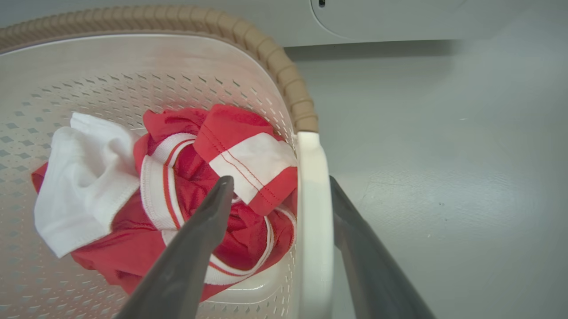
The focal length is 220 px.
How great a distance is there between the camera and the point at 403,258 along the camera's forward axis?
0.21 m

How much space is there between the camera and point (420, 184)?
21.4 cm

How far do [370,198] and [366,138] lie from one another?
0.204ft

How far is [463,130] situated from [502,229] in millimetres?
99

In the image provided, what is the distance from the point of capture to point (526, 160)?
19.2 cm

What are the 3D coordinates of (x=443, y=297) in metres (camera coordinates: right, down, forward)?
(0.153, 0.116, 0.202)

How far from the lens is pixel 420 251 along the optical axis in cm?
20.9

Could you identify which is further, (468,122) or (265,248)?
(468,122)

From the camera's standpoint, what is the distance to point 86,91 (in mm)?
178

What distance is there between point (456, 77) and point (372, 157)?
0.11 metres

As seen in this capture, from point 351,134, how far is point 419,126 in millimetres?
69

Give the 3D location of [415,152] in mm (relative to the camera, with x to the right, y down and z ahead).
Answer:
(132, -24, 216)

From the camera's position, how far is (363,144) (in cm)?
22.3

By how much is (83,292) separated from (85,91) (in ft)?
0.57

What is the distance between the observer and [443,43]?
214 mm

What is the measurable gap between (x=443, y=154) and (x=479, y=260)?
0.346 feet

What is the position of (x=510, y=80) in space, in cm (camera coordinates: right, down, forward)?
(22.0, -9.2, 19.9)

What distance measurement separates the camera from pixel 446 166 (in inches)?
8.23

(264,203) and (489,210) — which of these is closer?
(264,203)

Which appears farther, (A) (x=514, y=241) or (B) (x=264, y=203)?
(A) (x=514, y=241)

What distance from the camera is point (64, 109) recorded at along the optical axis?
184mm
